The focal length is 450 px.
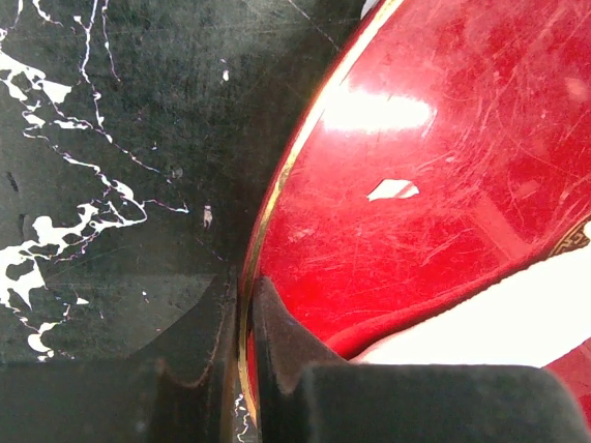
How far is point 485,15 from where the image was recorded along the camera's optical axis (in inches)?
4.54

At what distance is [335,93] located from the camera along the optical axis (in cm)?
11.7

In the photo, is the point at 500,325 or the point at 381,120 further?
the point at 500,325

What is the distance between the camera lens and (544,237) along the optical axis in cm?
16.3

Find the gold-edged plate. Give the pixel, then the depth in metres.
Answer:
[482,133], 0.135 metres

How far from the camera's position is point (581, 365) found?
217mm

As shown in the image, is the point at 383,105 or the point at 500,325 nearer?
the point at 383,105

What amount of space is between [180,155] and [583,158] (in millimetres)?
124

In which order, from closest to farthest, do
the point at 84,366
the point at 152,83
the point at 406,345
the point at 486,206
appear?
1. the point at 84,366
2. the point at 152,83
3. the point at 486,206
4. the point at 406,345

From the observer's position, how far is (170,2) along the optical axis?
0.105 meters

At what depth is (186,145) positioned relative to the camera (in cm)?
12.5

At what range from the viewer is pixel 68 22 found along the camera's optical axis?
0.102 metres

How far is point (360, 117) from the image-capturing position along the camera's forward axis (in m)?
0.124

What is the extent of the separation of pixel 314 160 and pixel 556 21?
70 millimetres

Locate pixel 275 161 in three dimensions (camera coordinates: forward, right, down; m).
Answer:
(0.134, -0.006, -0.018)

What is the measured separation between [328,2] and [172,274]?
9.6cm

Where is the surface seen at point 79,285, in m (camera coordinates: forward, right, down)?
(0.146, -0.074, 0.022)

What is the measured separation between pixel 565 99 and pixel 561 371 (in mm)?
140
